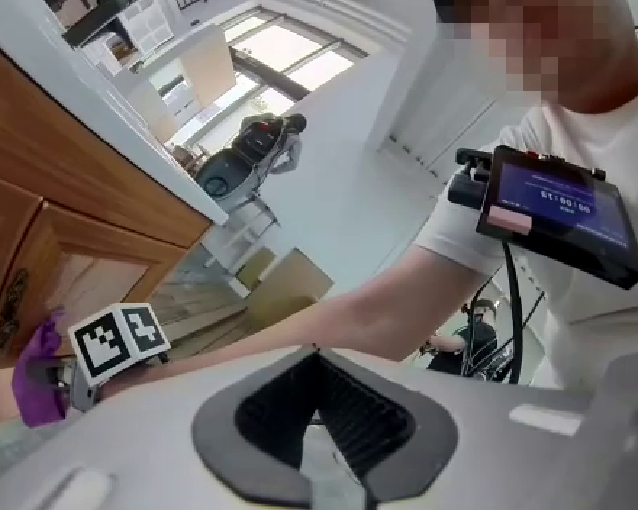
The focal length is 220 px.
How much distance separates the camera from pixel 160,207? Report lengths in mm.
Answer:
259 millimeters
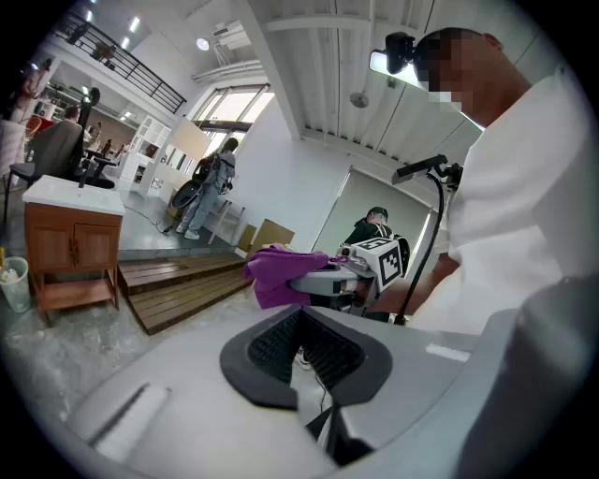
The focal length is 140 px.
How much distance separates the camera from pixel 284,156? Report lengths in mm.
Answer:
2612 millimeters
